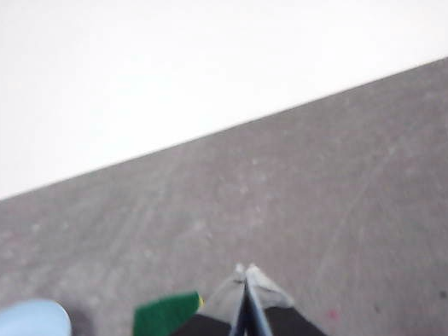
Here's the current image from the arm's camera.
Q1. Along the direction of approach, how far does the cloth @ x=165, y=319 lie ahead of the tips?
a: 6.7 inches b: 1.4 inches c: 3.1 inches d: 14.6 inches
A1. a

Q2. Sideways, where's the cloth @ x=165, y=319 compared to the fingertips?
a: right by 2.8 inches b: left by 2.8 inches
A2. b

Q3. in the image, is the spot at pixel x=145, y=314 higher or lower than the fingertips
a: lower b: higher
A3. a

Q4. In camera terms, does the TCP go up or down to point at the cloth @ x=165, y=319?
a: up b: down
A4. b

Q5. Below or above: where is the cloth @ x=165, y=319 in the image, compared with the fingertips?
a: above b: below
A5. b

